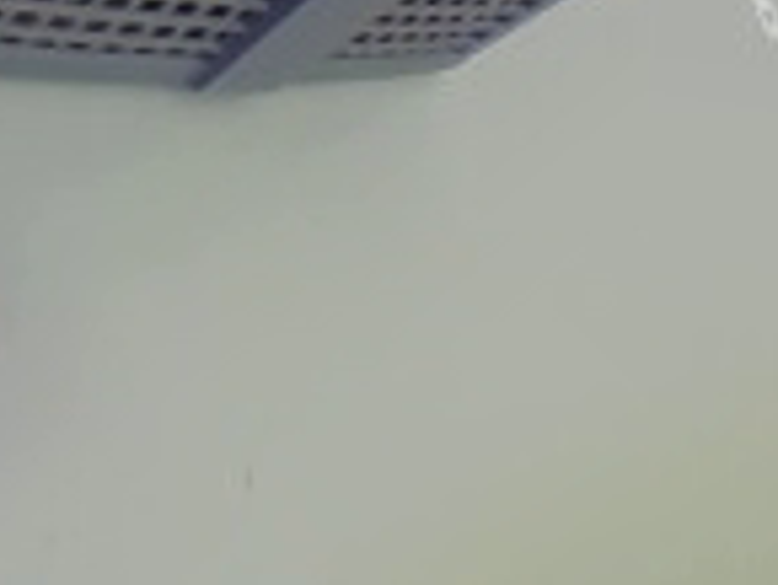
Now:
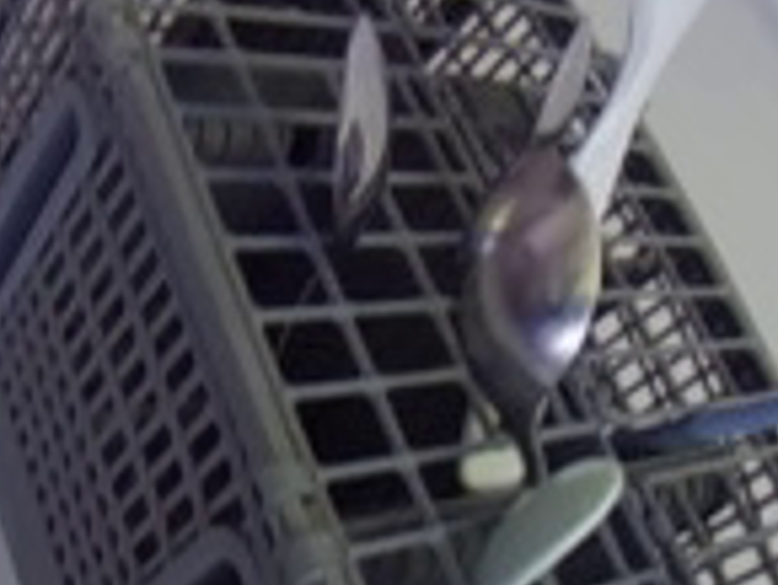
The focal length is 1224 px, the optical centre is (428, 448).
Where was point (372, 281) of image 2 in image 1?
out of view
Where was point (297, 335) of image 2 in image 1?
out of view
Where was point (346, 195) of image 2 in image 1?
out of view
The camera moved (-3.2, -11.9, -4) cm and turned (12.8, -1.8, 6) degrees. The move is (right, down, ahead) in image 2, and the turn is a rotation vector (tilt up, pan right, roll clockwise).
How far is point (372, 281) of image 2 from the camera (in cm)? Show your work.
In image 1: out of view, so can't triangulate
Estimated depth ≈ 21.8 cm
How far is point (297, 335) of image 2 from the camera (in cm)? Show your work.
In image 1: out of view, so can't triangulate
Estimated depth ≈ 20.3 cm
